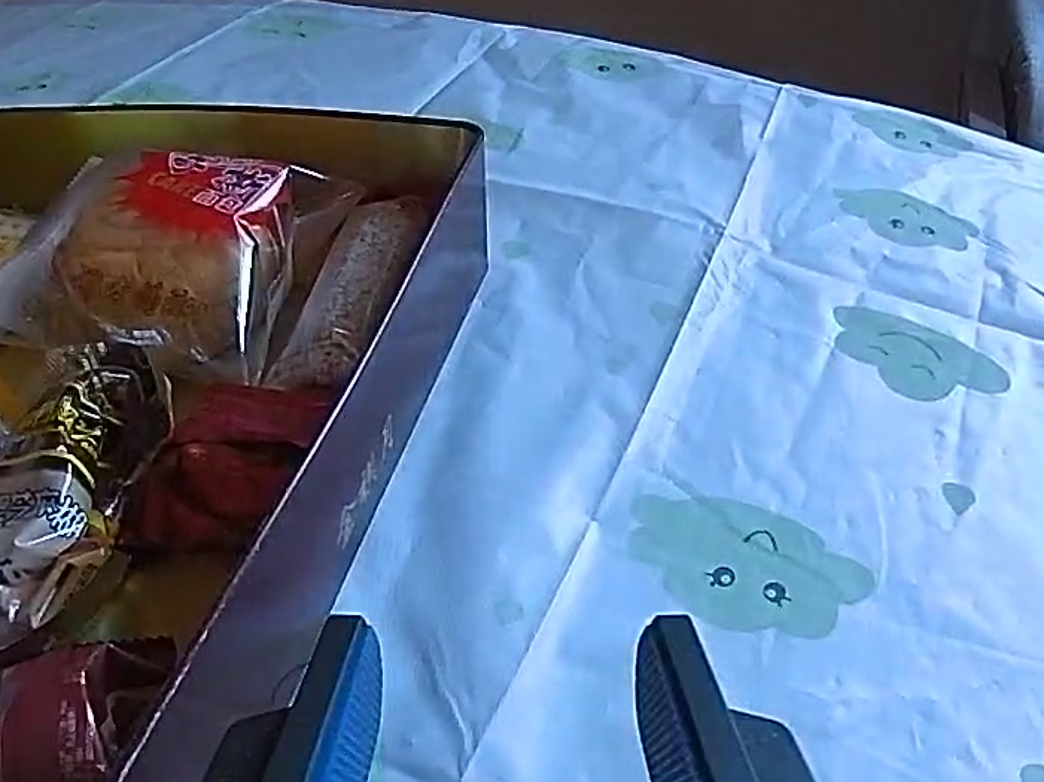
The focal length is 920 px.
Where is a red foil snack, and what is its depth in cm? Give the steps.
Position in the image: (224, 466)
Edge pixels: (171, 552), (272, 389)
Size in pixels = √((272 - 171)² + (552 - 389)²) = 192 px
Actual size ≈ 5.1 cm
Distance = focal length × actual size / size in pixels = 920 × 5.1 / 192 = 24.4 cm
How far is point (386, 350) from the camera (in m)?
0.227
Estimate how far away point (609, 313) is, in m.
0.318
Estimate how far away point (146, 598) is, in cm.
22.6
